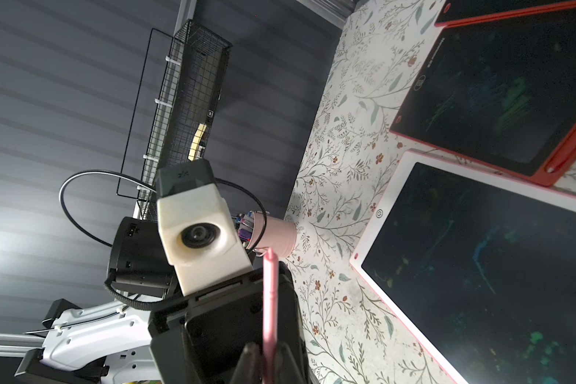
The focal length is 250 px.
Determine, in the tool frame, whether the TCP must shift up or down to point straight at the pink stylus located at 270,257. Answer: up
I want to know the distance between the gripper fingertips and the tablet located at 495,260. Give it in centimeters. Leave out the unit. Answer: 26.1
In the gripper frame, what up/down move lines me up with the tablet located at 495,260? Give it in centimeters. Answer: down: 5.4
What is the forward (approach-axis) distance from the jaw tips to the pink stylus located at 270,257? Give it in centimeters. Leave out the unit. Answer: 1.0
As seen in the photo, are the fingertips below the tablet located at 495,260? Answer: yes
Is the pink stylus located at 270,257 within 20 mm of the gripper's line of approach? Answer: no
